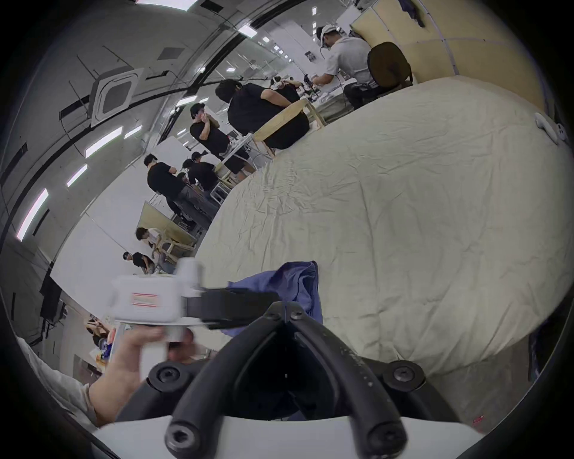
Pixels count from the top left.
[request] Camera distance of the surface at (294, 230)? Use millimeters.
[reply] Somewhere near 477mm.
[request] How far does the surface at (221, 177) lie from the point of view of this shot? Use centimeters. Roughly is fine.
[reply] The depth is 318cm.
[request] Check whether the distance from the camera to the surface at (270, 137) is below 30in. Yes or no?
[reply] No.
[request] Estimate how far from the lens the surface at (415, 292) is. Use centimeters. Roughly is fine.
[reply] The surface at (415, 292) sits about 19cm away.
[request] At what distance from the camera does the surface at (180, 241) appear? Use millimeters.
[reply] About 3216mm from the camera.
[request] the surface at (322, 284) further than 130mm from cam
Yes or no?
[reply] Yes.
